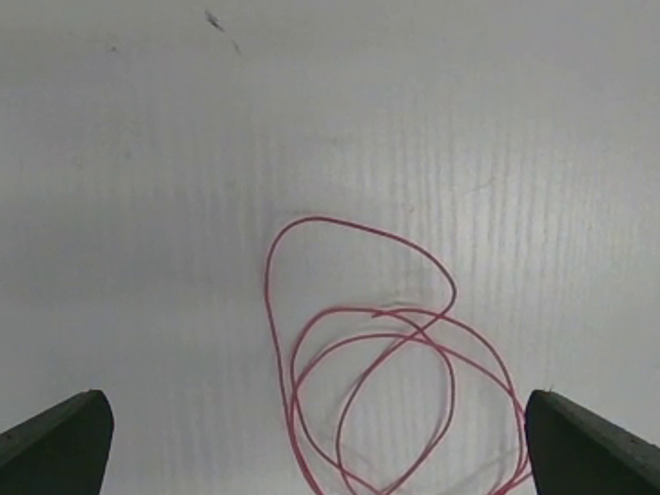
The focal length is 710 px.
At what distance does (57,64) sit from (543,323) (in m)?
0.186

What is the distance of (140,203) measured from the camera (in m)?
0.236

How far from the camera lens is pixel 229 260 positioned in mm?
240

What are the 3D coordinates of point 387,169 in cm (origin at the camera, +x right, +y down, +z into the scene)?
(1.8, -2.5, 24.2)

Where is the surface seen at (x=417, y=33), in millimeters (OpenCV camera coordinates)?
(27, -69, 239)

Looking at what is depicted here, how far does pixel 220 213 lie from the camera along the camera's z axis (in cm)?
23.8

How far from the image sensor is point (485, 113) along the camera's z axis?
243mm

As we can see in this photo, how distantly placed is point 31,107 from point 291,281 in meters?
0.102

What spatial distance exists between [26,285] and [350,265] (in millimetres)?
110

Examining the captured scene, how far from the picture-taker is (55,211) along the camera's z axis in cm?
23.4

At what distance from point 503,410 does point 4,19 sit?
0.700 ft

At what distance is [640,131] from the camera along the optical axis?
247 mm

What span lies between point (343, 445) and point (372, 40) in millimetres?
139

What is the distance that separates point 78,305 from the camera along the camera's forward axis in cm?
23.6

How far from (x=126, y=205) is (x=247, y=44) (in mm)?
66

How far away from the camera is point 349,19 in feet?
0.778

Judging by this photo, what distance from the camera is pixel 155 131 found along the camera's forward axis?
234 millimetres

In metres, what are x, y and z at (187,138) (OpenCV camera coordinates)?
(-0.049, -0.035, 0.236)
